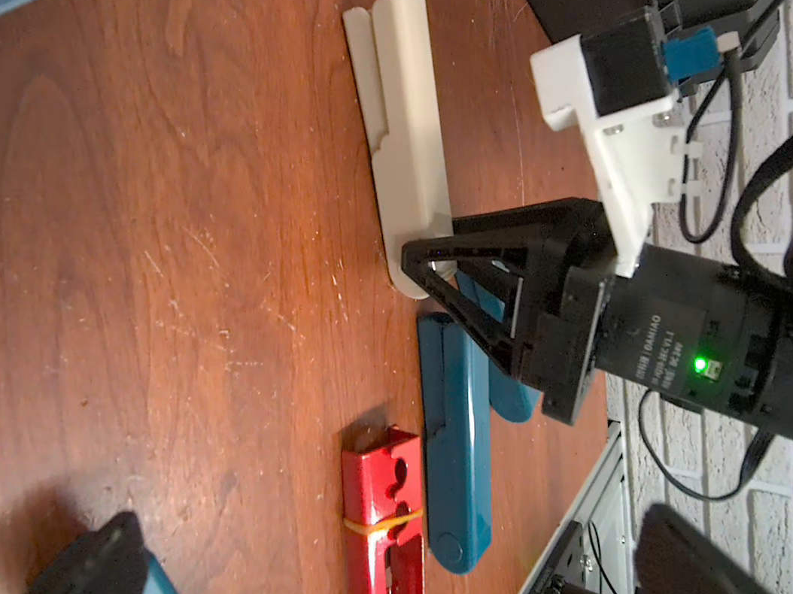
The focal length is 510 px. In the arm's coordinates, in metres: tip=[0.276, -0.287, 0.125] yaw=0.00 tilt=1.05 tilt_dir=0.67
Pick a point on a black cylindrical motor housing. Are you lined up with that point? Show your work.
Black cylindrical motor housing: pixel (673, 341)
Where the gripper would land if lowered straight down: (108, 425)
Gap right in the image ≈ 0.136 m
Gap up in the image ≈ 0.022 m
Image right, in the arm's axes = (cos(yaw), sin(yaw)) = (cos(0.00), sin(0.00)) = (1.000, 0.000)
Image up, in the arm's axes = (-sin(yaw), cos(yaw)) = (0.000, 1.000)
Move = gap right * image right + gap up * image up = 0.136 * (1.000, 0.000) + 0.022 * (0.000, 1.000) = (0.136, 0.022) m
Target = tip + move = (0.276, -0.287) + (0.136, 0.022) = (0.412, -0.265) m
Distance to move = sqrt(0.136^2 + 0.022^2) = 0.138 m
Lined up (within 0.02 m)? 0.138 >= 0.02, so no
